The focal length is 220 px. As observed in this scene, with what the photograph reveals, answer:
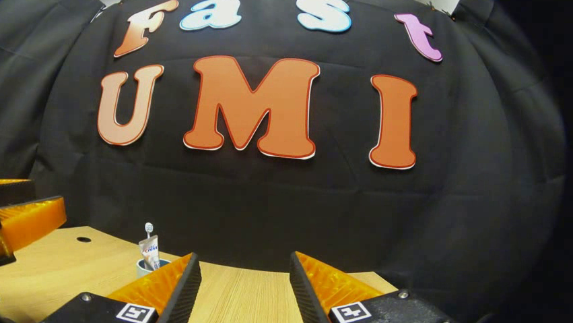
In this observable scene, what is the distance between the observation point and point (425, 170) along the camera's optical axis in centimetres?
57.2

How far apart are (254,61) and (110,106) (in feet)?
1.818

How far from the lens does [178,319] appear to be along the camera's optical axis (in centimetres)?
6.6

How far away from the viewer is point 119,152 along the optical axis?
22.70 inches

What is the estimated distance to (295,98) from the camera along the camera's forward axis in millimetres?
569

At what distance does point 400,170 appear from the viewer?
574mm

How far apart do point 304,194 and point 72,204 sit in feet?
3.144

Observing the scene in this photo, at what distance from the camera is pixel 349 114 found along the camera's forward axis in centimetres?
57.5

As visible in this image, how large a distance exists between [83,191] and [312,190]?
883 millimetres

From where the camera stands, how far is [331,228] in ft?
1.906

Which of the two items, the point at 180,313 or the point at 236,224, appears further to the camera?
the point at 236,224

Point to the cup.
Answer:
[145,266]

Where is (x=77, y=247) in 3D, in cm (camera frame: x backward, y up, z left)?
(-36.5, -30.3, 60.6)

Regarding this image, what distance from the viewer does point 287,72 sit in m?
0.570

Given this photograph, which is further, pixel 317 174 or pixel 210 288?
pixel 317 174

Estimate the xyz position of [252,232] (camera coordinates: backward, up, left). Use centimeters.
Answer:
(-57.9, -22.9, 9.1)

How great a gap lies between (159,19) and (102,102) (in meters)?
0.448

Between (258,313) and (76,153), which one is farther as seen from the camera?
(76,153)
